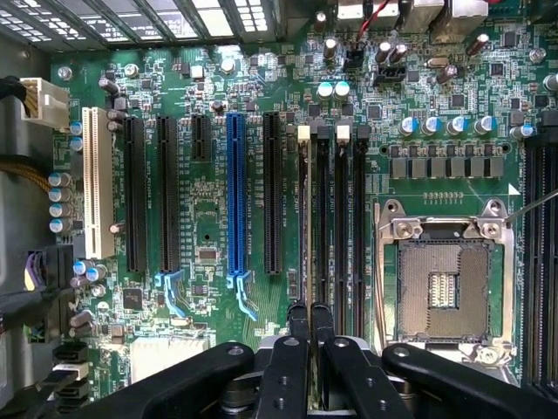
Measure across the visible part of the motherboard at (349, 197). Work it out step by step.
Actual size: about 27.2 cm
Endpoints: (52, 209), (525, 191)
Size in the image = sqrt((525 - 52)^2 + (209 - 191)^2) = 473 px
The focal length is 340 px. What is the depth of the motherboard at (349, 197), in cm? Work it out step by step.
Distance = focal length * actual size / size in the image = 340 * 27.2 / 473 = 19.6 cm
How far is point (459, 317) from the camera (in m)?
0.192
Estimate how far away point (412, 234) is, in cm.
19.1
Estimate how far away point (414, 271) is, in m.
0.193
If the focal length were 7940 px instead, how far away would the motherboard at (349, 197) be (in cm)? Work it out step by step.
Distance = focal length * actual size / size in the image = 7940 * 27.2 / 473 = 456.6 cm
